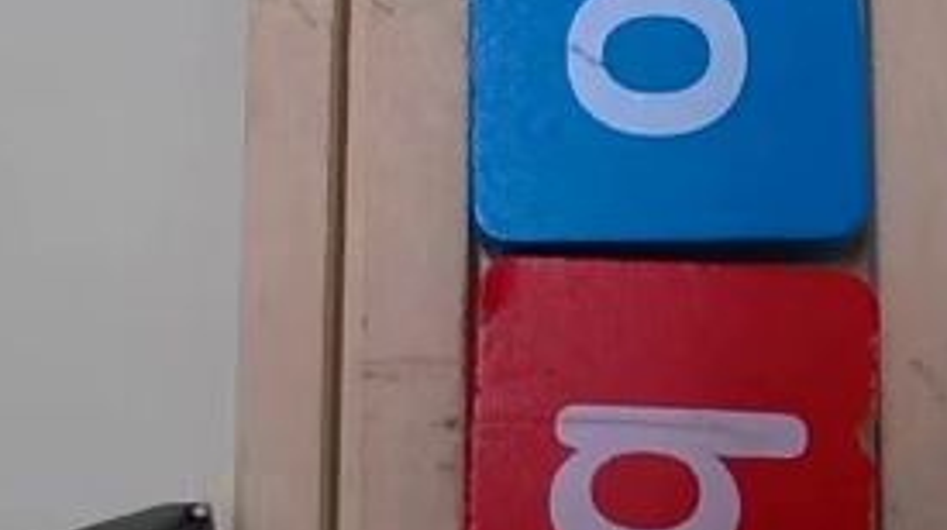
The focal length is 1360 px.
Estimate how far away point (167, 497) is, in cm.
12.1
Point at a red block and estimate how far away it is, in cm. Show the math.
Position in the image: (676, 480)
Opposite edges: (473, 457), (873, 472)
Size in the image = √((873 - 473)² + (472 - 457)²) = 400 px
Real size ≈ 3.1 cm
Distance = focal length · real size / size in the image = 1360 · 3.1 / 400 = 10.5 cm
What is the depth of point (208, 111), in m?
0.126
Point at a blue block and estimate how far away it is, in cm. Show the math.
Position in the image: (669, 15)
Opposite edges: (473, 56), (866, 56)
Size in the image = 866 - 473 = 393 px
Real size ≈ 3.2 cm
Distance = focal length · real size / size in the image = 1360 · 3.2 / 393 = 11.1 cm
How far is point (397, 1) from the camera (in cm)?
12.2
